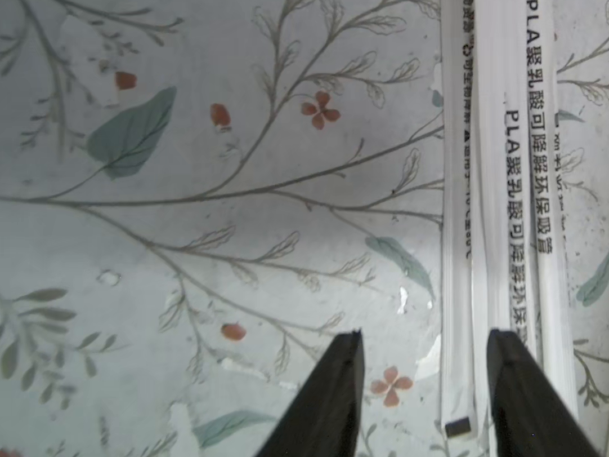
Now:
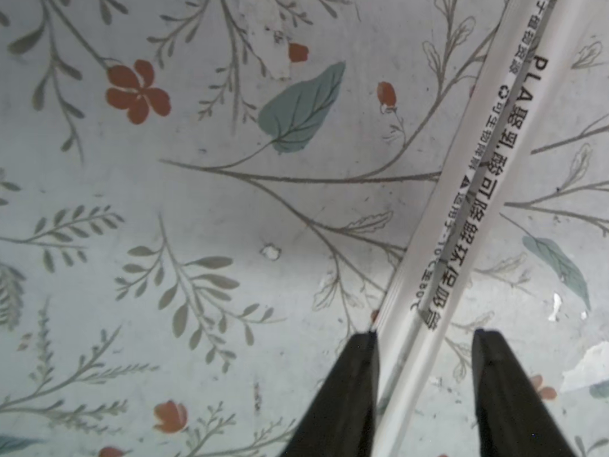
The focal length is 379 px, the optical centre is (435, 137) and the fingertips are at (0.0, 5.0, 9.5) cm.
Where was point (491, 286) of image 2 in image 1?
[339, 287]
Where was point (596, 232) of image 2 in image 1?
[433, 227]
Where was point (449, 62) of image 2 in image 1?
[280, 83]
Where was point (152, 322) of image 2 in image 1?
out of view
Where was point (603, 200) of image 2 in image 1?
[436, 198]
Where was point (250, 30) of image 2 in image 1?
[72, 61]
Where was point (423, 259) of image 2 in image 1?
[270, 269]
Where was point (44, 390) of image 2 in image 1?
out of view
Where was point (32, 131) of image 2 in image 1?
out of view
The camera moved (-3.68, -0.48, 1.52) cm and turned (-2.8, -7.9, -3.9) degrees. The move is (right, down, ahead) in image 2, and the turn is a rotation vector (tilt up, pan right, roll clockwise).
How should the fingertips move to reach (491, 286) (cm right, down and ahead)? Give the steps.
In image 1: (339, 287)
Lens distortion: small
With the camera's turn undone = (339, 287) rotated by (2.8, 7.9, 3.9) degrees = (385, 258)
Shift in x = 385 − 491 = -106 px
Pixels from centre = 385 − 435 = -50 px
Depth = (focal length × move right − pixels from centre × move ahead) / shift = (379 × (-3.68) − (-50) × 1.52) / (-106) = (-1394.72 − (-76)) / (-106) = -1318.72 / (-106) = 12.4 cm
Right of the camera ≈ 1.8 cm
Down from the camera ≈ 4.6 cm
From the fingertips = (right, down, depth) − fingertips = (1.8, 4.6, 12.4) − (0.0, 5.0, 9.5) = (1.8, -0.4, 2.9) cm
If I closed now, would that point be between the fingertips? no
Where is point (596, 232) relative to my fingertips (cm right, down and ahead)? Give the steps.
In image 1: (433, 227)
Lens distortion: small
With the camera's turn undone = (433, 227) rotated by (2.8, 7.9, 3.9) degrees = (480, 210)
Shift in x = 480 − 596 = -116 px
Pixels from centre = 480 − 435 = 45 px
Depth = (focal length × move right − pixels from centre × move ahead) / shift = (379 × (-3.68) − 45 × 1.52) / (-116) = (-1394.72 − 68.4) / (-116) = -1463.12 / (-116) = 12.6 cm
Right of the camera ≈ 5.4 cm
Down from the camera ≈ 3.0 cm
From the fingertips = (right, down, depth) − fingertips = (5.4, 3.0, 12.6) − (0.0, 5.0, 9.5) = (5.4, -2.0, 3.1) cm
If I closed now, would that point be between the fingertips? no
